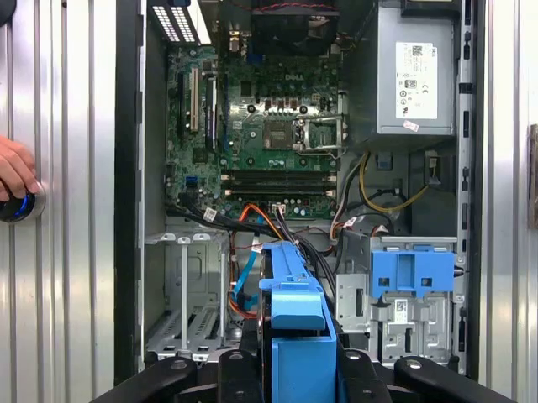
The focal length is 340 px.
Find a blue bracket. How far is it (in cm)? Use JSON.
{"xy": [421, 270], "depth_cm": 32.6}
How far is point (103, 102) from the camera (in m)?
0.49
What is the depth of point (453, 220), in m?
0.34
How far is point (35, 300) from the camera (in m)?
0.49
